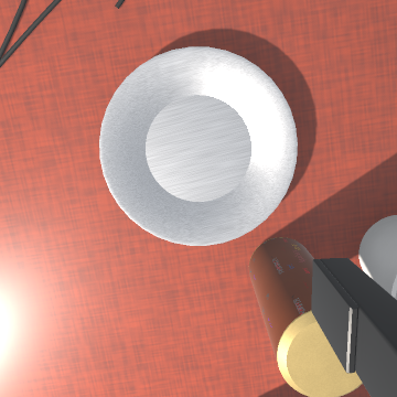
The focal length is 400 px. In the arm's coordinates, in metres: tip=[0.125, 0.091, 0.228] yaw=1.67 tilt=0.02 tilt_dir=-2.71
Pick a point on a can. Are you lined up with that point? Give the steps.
Can: pixel (295, 320)
Spot straight below the gripper: (181, 188)
Error right in the image ~ 0.062 m
Error up in the image ~ -0.049 m
Image right, in the arm's axes = (cos(yaw), sin(yaw)) = (cos(1.67), sin(1.67)) = (-0.099, 0.995)
Image up, in the arm's axes = (-sin(yaw), cos(yaw)) = (-0.995, -0.099)
Move = error right * image right + error up * image up = 0.062 * (-0.099, 0.995) + (-0.049) * (-0.995, -0.099) = (0.043, 0.067) m
Target = tip + move = (0.125, 0.091) + (0.043, 0.067) = (0.168, 0.158) m
Length of the move = sqrt(0.043**2 + 0.067**2) = 0.080 m
Lined up (within 0.02 m)? 0.080 >= 0.02, so no
